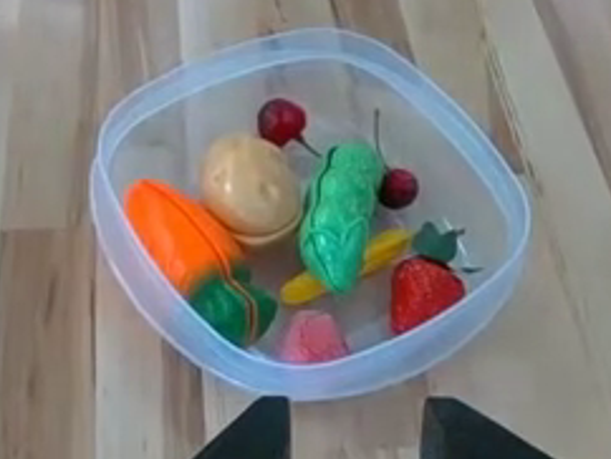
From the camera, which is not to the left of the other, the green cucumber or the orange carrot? the green cucumber
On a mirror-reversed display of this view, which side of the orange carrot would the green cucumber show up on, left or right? left
